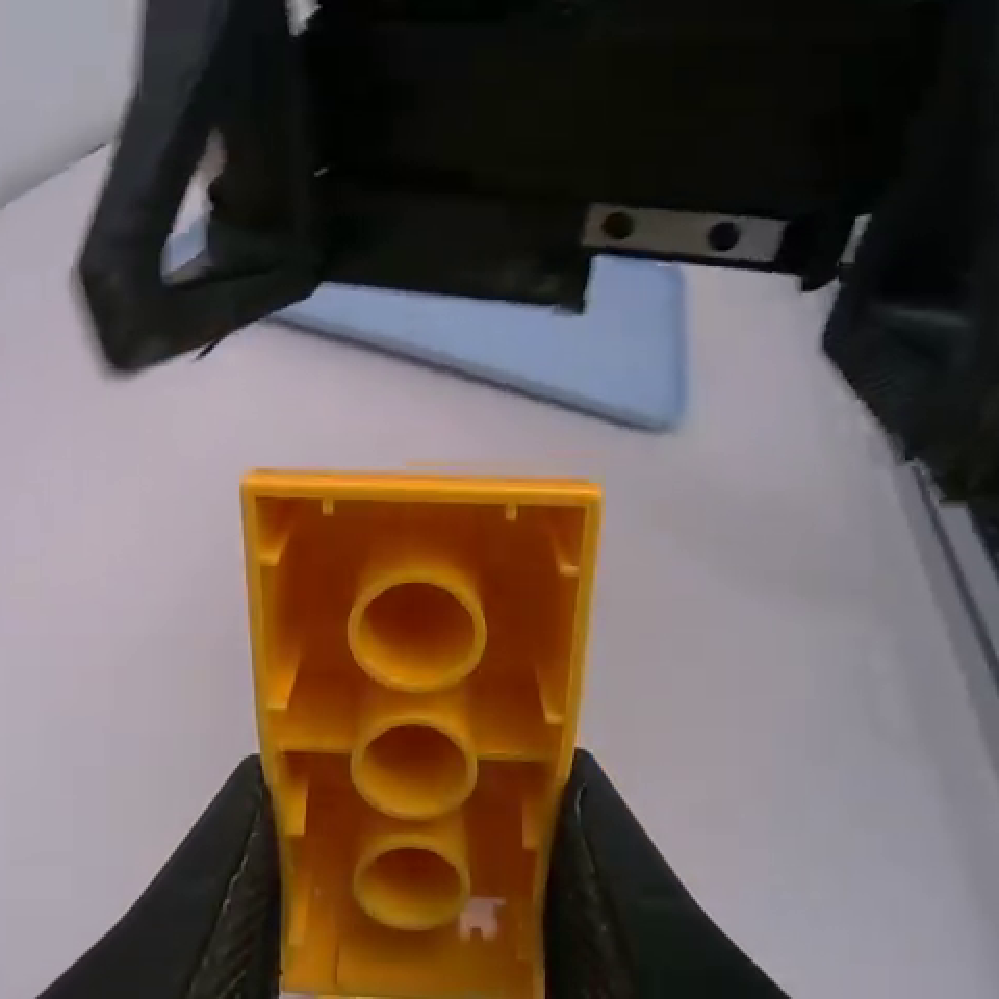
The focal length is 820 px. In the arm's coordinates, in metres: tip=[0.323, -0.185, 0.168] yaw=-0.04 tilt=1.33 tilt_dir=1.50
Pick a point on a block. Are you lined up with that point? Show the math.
Block: pixel (419, 716)
Going straight down, the gripper lands at: (394, 802)
Gap right in the image ≈ 0.000 m
Gap up in the image ≈ -0.002 m
Image right, in the arm's axes = (cos(yaw), sin(yaw)) = (cos(-0.04), sin(-0.04)) = (0.999, -0.040)
Image up, in the arm's axes = (-sin(yaw), cos(yaw)) = (0.040, 0.999)
Move = gap right * image right + gap up * image up = 0.000 * (0.999, -0.040) + (-0.002) * (0.040, 0.999) = (0.000, -0.002) m
Target = tip + move = (0.323, -0.185) + (0.000, -0.002) = (0.323, -0.187) m
Distance to move = sqrt(0.000^2 + (-0.002)^2) = 0.002 m
Lined up (within 0.02 m)? 0.002 < 0.02, so yes
